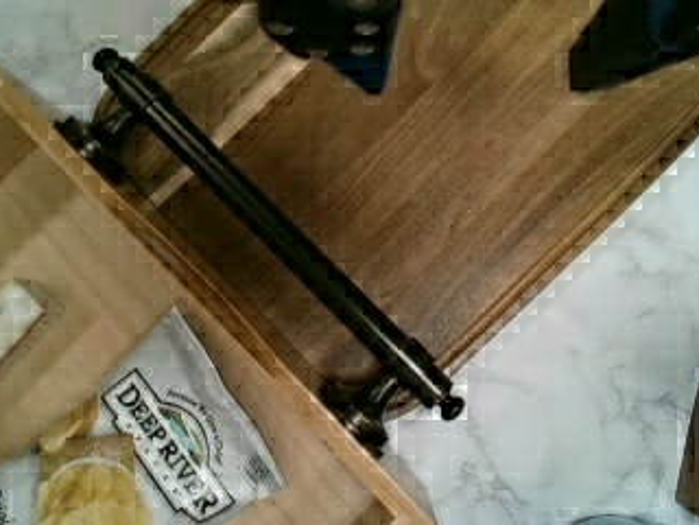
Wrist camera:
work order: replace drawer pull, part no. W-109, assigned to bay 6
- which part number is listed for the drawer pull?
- the part number listed is W-109.
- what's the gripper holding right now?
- nothing
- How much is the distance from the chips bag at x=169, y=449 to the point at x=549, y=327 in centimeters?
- 25.9 centimetres
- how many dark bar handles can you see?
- just one
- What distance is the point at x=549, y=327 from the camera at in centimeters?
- 46.1 centimetres
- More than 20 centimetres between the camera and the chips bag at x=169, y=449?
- yes
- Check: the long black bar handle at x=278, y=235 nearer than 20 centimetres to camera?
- no
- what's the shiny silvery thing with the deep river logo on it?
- a bag of chips
